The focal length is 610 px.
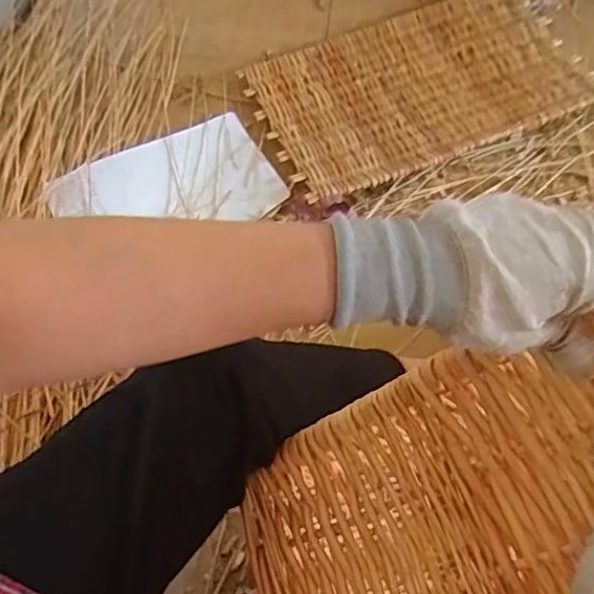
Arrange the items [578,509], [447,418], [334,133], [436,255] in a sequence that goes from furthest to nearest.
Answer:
[334,133]
[447,418]
[578,509]
[436,255]

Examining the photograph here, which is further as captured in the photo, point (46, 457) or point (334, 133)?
point (334, 133)

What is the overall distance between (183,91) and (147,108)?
0.07m

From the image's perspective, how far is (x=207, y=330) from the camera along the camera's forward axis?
0.979 feet

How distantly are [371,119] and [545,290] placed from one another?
0.76 metres

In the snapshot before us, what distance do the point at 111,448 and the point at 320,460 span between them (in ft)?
0.51

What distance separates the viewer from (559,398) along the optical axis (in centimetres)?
36.1

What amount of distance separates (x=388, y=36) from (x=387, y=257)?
89.2 centimetres

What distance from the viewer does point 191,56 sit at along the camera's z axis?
3.647 feet

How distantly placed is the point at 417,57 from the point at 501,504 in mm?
873

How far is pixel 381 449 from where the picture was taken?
0.44 m

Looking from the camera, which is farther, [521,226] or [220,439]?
[220,439]

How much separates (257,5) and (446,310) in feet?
3.19

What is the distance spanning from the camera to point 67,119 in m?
1.01

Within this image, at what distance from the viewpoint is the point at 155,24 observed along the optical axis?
1.10 meters

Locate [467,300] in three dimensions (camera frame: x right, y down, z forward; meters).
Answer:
(0.081, 0.001, 0.295)

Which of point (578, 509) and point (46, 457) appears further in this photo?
point (46, 457)

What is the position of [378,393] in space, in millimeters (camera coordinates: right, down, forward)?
(58, 68, 437)

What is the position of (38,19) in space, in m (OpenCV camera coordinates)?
(-0.473, -0.507, 1.089)

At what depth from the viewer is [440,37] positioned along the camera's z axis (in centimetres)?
107.0

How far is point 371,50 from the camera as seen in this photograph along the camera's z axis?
105.6 centimetres

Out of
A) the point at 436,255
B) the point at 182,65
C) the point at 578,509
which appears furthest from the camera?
the point at 182,65

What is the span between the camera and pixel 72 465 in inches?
16.90
